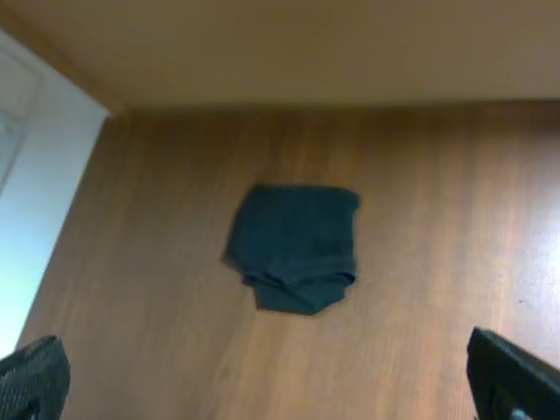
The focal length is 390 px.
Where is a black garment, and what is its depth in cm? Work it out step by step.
Pixel: (291, 241)
Opposite edges: (228, 246), (353, 252)
Apparent size = √((353 - 228)² + (252 - 246)²) = 125 px
Physical size ≈ 16.0 cm
Depth = focal length × physical size / apparent size = 390 × 16.0 / 125 = 49.9 cm
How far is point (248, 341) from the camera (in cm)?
48.7
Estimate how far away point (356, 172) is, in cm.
50.2
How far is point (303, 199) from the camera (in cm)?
48.3
